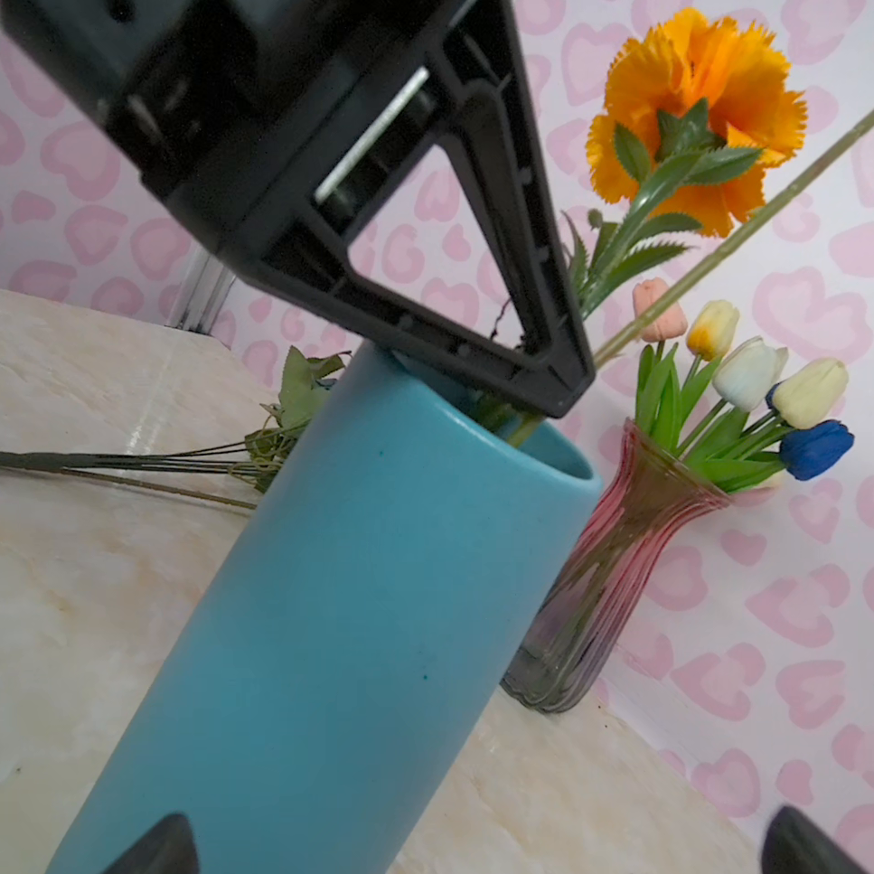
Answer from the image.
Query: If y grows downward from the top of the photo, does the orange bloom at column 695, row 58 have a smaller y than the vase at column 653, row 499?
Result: yes
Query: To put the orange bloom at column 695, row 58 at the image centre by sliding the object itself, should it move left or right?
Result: left
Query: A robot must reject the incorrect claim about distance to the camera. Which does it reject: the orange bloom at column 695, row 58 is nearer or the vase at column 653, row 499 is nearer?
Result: the vase is nearer
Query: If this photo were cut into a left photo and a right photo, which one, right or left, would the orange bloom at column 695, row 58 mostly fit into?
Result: right
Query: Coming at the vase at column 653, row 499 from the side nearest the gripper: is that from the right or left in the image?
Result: left
